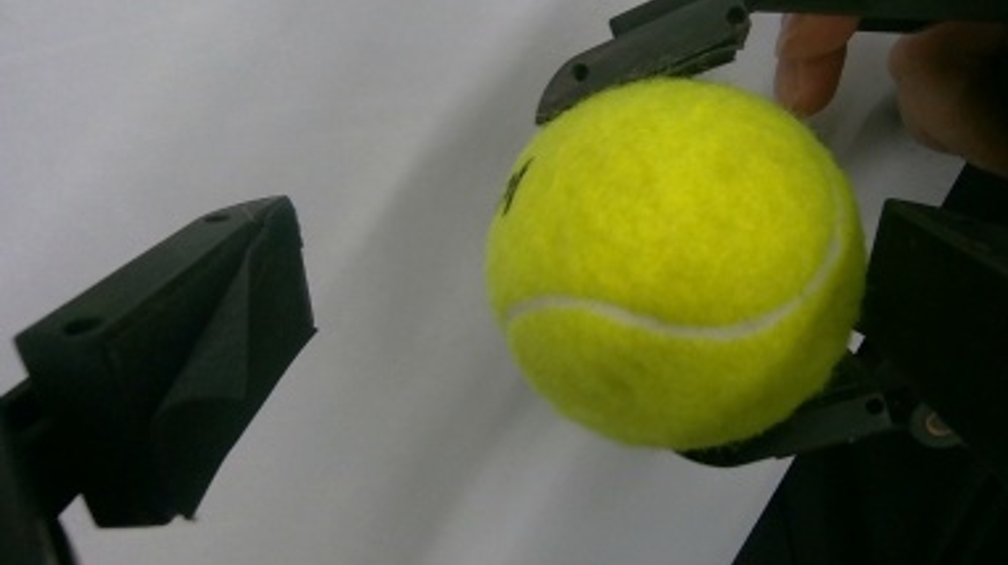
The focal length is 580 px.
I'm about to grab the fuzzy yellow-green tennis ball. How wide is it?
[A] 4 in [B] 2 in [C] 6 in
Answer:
[B] 2 in
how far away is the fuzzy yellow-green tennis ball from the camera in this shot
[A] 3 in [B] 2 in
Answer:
[A] 3 in
